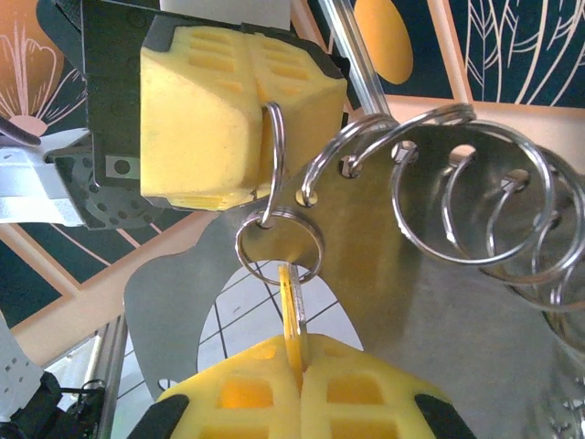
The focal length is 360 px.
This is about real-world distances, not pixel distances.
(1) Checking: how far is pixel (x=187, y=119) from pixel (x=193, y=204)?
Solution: around 2.2 cm
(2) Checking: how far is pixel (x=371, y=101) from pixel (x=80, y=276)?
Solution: around 72.9 cm
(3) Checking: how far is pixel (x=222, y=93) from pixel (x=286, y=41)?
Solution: around 5.7 cm
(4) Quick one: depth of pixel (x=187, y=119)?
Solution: around 7.4 cm
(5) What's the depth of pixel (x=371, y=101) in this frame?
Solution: around 79.3 cm
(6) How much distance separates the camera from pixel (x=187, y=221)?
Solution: around 78.5 cm
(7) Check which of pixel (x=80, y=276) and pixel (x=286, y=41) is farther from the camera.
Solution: pixel (x=80, y=276)
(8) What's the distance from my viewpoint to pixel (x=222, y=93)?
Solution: around 7.0 cm
